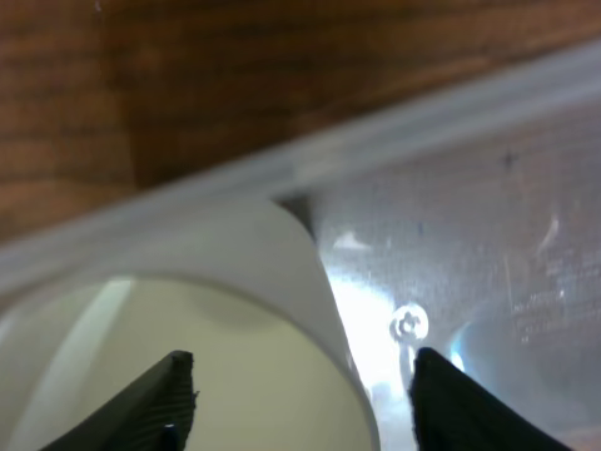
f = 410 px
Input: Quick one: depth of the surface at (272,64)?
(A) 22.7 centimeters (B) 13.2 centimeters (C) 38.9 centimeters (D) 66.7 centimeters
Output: B
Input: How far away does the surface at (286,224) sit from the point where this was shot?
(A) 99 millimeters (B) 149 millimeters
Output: B
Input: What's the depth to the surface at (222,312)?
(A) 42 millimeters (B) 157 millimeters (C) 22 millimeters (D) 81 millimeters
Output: B
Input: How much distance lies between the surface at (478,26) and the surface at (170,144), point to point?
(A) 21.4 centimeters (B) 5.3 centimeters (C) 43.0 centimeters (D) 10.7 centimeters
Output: D
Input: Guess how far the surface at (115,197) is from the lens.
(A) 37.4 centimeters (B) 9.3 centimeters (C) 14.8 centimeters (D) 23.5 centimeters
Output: C
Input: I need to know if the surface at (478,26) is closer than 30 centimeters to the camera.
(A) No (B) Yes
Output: B
